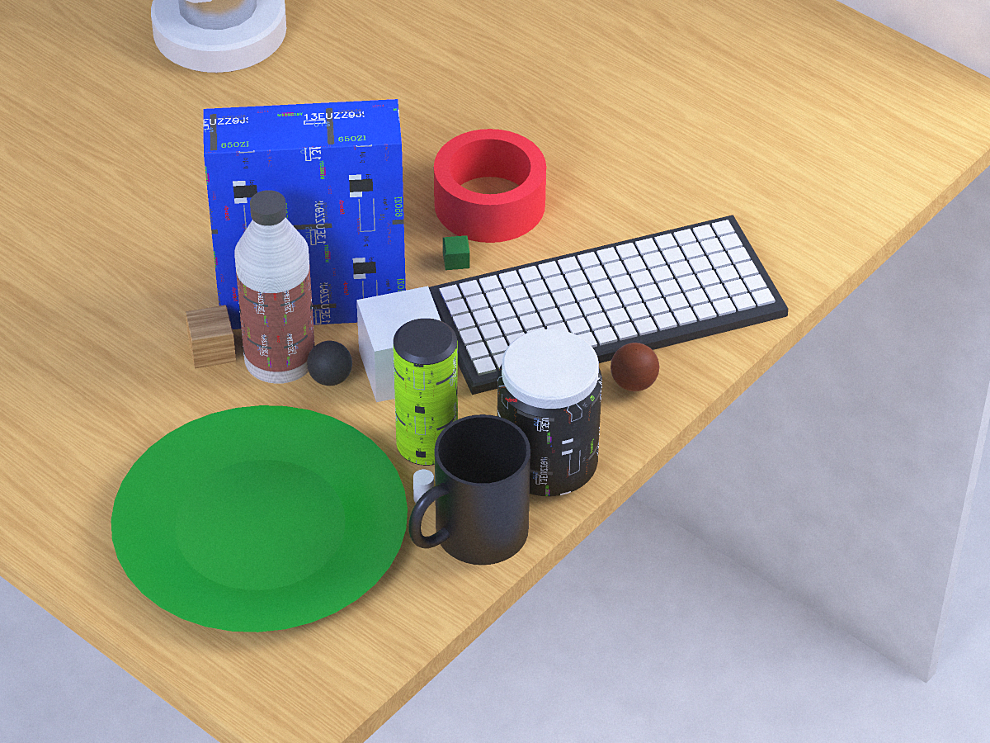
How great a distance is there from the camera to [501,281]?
7.811 ft

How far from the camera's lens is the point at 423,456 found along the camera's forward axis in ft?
7.33

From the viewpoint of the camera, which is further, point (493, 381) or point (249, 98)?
point (249, 98)

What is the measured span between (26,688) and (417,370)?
1.27 meters

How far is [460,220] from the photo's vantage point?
7.957ft

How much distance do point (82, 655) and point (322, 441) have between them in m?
1.13

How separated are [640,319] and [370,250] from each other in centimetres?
25.2

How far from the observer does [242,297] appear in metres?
2.25

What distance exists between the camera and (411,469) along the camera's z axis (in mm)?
2244

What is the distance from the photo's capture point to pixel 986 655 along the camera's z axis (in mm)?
3289

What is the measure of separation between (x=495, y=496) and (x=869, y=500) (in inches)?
43.62

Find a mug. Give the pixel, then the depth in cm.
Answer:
(478, 508), 211.9 cm

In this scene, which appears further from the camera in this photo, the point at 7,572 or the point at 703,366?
the point at 703,366

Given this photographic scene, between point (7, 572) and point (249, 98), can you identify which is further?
point (249, 98)

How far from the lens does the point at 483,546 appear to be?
84.84 inches

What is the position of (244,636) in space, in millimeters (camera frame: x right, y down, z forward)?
(-203, 215, 2120)

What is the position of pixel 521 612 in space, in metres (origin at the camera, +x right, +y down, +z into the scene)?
(0.034, 0.306, 3.331)

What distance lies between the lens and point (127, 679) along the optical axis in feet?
10.68
